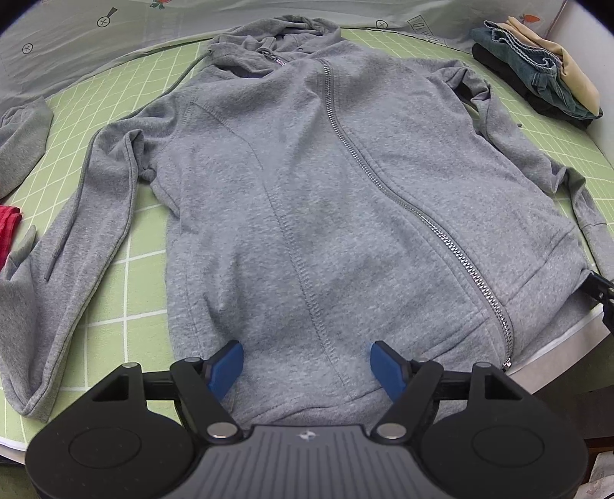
the spot at 171,355 distance from viewpoint: 161 mm
the spot at 133,275 distance to camera: 183 mm
estimated depth of the spot at 306,218: 171 mm
estimated depth of the spot at 467,301: 144 mm
the spot at 400,128 depth from viewpoint: 242 mm
Euclidean the spot at 547,318–the spot at 171,355: 259 mm
the spot at 547,318 depth from viewpoint: 151 mm
the spot at 96,161–the spot at 306,218 distance: 201 mm
